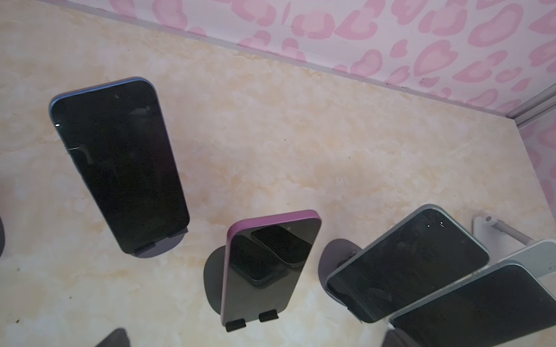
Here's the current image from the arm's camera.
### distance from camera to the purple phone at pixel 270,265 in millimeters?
Approx. 205 millimetres.

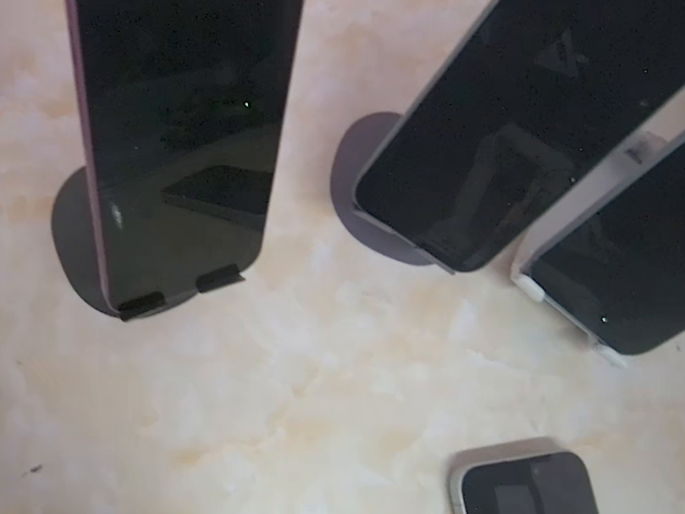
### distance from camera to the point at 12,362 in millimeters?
Approx. 227 millimetres.

